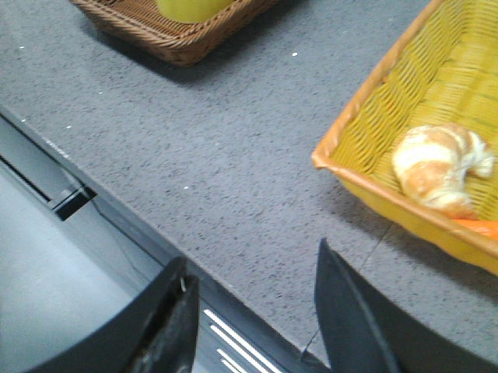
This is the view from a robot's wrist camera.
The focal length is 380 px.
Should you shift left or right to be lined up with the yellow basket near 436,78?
right
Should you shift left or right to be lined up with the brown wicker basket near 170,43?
left
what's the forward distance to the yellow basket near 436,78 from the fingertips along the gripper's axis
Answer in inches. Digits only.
14.6
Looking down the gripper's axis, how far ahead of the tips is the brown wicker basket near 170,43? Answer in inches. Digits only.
13.4
